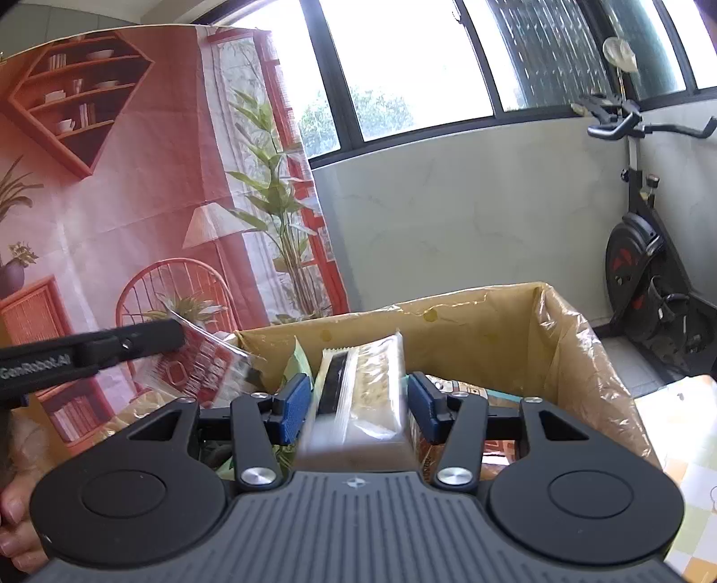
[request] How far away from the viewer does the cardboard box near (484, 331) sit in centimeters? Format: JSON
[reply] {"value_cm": 23.0}
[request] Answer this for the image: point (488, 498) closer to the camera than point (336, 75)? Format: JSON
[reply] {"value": true}
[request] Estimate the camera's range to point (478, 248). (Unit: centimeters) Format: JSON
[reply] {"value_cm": 139.8}
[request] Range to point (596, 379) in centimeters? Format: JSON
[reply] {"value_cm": 11.6}
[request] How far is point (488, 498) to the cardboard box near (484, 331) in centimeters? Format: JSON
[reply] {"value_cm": 19.4}
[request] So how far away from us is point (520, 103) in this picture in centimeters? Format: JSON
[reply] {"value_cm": 125.4}
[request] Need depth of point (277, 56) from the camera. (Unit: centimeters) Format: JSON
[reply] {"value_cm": 112.5}
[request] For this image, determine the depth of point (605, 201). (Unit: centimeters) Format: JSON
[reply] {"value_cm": 115.2}
